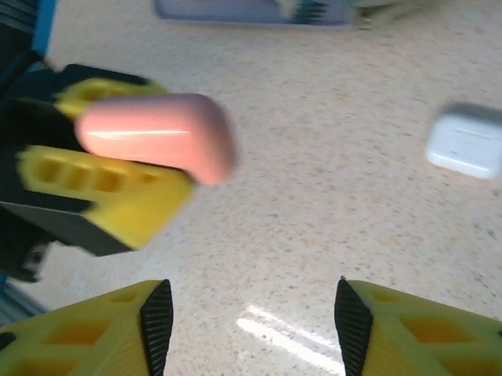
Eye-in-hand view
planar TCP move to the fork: Right 4.8 cm, up 6.5 cm
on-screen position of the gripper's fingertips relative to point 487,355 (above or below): Above
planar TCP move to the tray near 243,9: Left 0.8 cm, up 6.4 cm
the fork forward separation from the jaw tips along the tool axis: 33.1 cm
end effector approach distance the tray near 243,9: 37.6 cm
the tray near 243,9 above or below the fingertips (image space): Above
